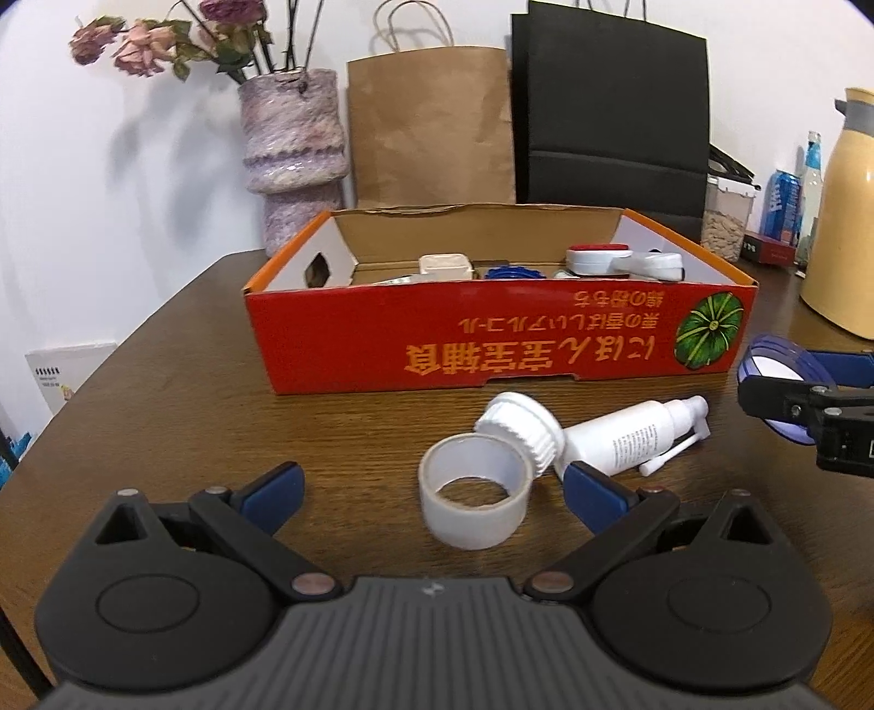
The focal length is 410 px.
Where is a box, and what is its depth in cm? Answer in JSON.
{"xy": [492, 349], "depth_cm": 22.6}
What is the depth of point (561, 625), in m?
0.048
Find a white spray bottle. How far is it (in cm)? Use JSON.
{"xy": [627, 436], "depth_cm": 16.8}
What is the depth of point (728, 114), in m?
0.443
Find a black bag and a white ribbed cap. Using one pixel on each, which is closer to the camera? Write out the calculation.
Black bag: pixel (606, 119), depth ≈ 38.6 cm
White ribbed cap: pixel (518, 426), depth ≈ 16.4 cm
Depths: 16.4 < 38.6
Answer: white ribbed cap
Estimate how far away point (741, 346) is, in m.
0.278
